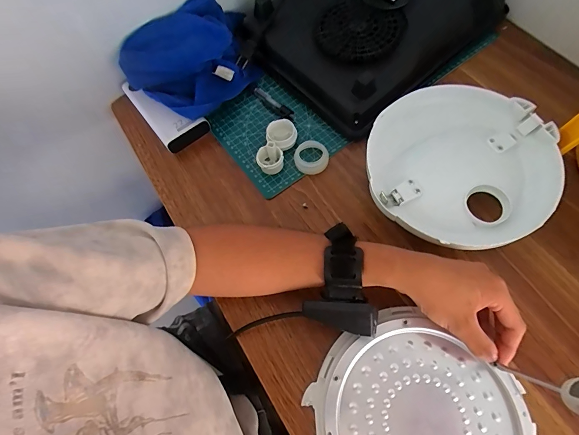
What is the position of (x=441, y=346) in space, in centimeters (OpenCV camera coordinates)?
(15.3, 13.0, 32.8)

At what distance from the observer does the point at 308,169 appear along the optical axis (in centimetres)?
42.9

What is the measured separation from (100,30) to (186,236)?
49.4 centimetres

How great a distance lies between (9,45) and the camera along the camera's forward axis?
2.138ft

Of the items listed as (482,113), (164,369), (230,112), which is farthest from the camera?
(230,112)

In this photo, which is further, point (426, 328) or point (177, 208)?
point (177, 208)

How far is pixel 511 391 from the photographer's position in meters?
0.30

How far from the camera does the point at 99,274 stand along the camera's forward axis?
25.5 cm

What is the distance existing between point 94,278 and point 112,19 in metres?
0.50

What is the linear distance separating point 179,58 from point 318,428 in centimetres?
48.5

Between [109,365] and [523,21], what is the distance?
2.317 feet

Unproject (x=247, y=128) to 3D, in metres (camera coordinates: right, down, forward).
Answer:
(-0.060, -0.128, 0.477)

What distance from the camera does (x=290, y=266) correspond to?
31.8 centimetres

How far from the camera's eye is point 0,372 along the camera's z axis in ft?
0.63

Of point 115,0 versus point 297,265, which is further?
point 115,0

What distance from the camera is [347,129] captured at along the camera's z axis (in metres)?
0.44

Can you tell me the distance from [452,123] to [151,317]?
40.2 centimetres

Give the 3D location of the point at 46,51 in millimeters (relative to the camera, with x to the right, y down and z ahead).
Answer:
(-472, -323, 658)

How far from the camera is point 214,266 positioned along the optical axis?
321 millimetres

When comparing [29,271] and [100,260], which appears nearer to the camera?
[29,271]

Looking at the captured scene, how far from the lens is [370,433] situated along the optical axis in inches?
11.84

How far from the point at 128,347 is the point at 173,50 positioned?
388 mm

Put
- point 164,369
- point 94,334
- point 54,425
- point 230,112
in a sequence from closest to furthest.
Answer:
point 54,425
point 94,334
point 164,369
point 230,112
